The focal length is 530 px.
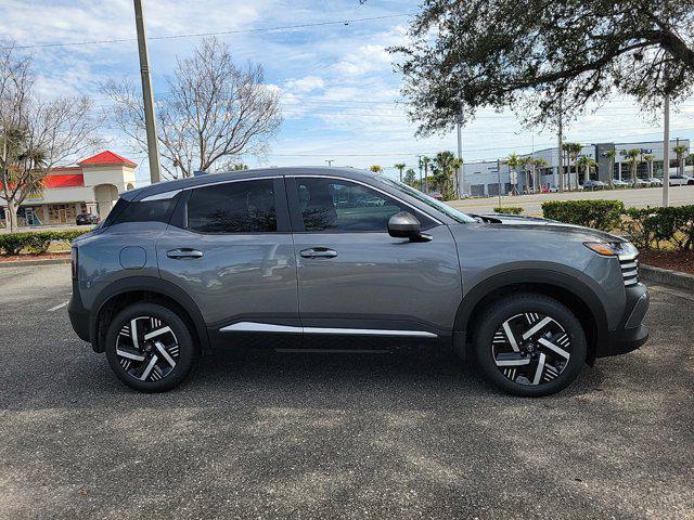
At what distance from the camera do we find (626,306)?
370 centimetres

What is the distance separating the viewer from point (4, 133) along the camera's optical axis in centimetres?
1802

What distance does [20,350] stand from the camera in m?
5.68

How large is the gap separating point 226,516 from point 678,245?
29.7 ft

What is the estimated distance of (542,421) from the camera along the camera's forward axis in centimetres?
344

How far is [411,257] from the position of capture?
12.3ft

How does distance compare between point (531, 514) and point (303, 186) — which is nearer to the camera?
point (531, 514)

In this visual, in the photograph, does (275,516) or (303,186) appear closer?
(275,516)

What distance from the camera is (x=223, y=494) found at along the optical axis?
273 centimetres

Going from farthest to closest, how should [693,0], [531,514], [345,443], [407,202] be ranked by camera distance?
[693,0] > [407,202] > [345,443] > [531,514]

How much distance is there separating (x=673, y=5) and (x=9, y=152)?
807 inches

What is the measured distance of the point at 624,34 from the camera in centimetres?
723

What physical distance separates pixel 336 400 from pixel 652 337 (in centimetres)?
337

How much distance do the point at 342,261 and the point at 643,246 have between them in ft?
26.0

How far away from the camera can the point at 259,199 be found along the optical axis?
4105 millimetres

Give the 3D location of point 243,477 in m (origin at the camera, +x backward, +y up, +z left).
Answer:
(-2.90, -1.19, 0.57)

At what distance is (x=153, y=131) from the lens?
10656 millimetres

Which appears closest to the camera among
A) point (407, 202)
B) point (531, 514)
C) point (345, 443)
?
point (531, 514)

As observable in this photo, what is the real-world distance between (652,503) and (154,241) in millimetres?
3576

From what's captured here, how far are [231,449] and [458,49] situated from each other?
7.22m

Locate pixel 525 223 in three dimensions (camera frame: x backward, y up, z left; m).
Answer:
(-4.09, 0.28, -1.38)

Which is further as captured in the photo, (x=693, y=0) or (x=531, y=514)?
(x=693, y=0)

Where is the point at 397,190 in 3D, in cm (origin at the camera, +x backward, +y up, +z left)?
(-401, 53, -38)
